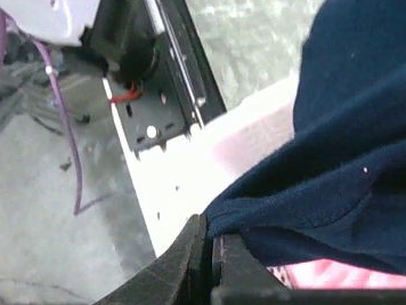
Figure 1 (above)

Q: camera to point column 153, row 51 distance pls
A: Point column 153, row 51 has a depth from the camera of 48.5 cm.
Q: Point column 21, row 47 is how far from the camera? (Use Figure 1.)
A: From the lens, point column 21, row 47 is about 114.2 cm away.
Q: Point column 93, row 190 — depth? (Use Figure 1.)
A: The camera depth at point column 93, row 190 is 141.1 cm.
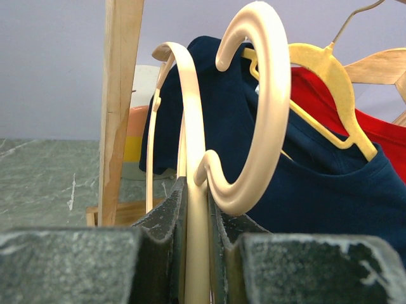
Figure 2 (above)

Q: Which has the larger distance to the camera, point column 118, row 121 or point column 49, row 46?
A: Of point column 118, row 121 and point column 49, row 46, the camera is farther from point column 49, row 46.
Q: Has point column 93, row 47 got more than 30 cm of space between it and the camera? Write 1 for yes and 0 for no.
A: 1
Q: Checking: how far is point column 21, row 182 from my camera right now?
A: In camera coordinates, point column 21, row 182 has a depth of 56.3 cm.
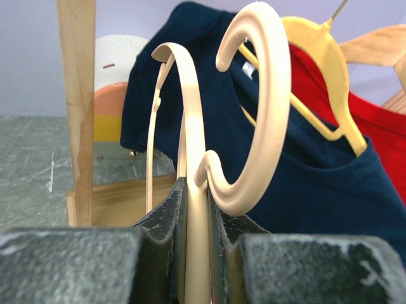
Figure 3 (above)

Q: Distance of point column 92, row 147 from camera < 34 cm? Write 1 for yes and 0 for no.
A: 1
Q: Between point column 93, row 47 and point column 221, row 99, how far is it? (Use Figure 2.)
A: The real-world distance between point column 221, row 99 and point column 93, row 47 is approximately 34.7 cm.
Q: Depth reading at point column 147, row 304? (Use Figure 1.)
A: Along the camera's viewing axis, point column 147, row 304 is 7.6 cm out.
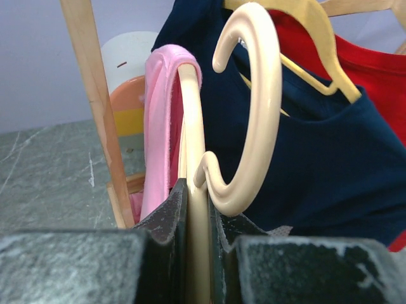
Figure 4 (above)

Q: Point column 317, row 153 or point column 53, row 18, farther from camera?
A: From the camera's viewpoint, the farther of point column 317, row 153 and point column 53, row 18 is point column 53, row 18.
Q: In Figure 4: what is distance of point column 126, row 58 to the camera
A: The camera sees point column 126, row 58 at a depth of 51.9 cm.
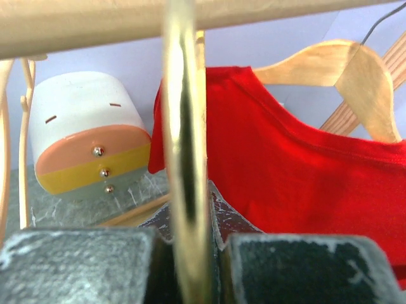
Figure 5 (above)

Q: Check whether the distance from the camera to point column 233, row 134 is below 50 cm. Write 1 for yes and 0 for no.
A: 1
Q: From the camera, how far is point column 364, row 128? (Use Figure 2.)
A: The distance from the camera to point column 364, row 128 is 34.3 cm.
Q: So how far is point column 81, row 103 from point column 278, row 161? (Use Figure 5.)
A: The distance of point column 81, row 103 from point column 278, row 161 is about 36.7 cm.
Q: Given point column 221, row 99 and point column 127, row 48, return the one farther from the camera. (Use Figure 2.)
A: Of point column 221, row 99 and point column 127, row 48, the camera is farther from point column 221, row 99.
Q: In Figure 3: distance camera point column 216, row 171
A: The camera's distance to point column 216, row 171 comes out to 9.8 cm.
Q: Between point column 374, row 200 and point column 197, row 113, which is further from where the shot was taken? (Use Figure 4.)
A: In terms of distance to the camera, between point column 197, row 113 and point column 374, row 200 the larger belongs to point column 374, row 200.
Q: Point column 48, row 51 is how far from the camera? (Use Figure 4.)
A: The photo places point column 48, row 51 at a depth of 53.9 cm.
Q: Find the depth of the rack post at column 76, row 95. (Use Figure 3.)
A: The distance between the lens and the rack post at column 76, row 95 is 15.5 cm.
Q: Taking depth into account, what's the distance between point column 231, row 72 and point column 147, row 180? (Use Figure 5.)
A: The distance separating point column 231, row 72 and point column 147, row 180 is roughly 44.6 cm.
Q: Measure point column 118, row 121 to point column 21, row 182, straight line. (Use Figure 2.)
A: Point column 21, row 182 lies at a distance from point column 118, row 121 of about 51.3 cm.
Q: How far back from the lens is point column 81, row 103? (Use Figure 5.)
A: The camera sees point column 81, row 103 at a depth of 46.0 cm.
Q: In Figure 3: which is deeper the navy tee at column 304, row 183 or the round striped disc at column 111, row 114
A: From the camera's viewpoint, the farther of the navy tee at column 304, row 183 and the round striped disc at column 111, row 114 is the round striped disc.
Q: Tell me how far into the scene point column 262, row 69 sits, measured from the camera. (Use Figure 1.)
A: Point column 262, row 69 lies at roughly 46.4 cm from the camera.
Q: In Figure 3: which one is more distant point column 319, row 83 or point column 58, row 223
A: Of point column 319, row 83 and point column 58, row 223, the one farther from the camera is point column 58, row 223.
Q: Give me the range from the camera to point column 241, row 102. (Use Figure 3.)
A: Point column 241, row 102 appears at a camera distance of 30.6 cm.
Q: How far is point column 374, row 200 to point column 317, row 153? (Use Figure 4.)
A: As the crow flies, point column 374, row 200 to point column 317, row 153 is 7.4 cm.
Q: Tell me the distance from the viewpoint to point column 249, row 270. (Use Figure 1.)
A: The camera is separated from point column 249, row 270 by 9.3 cm.
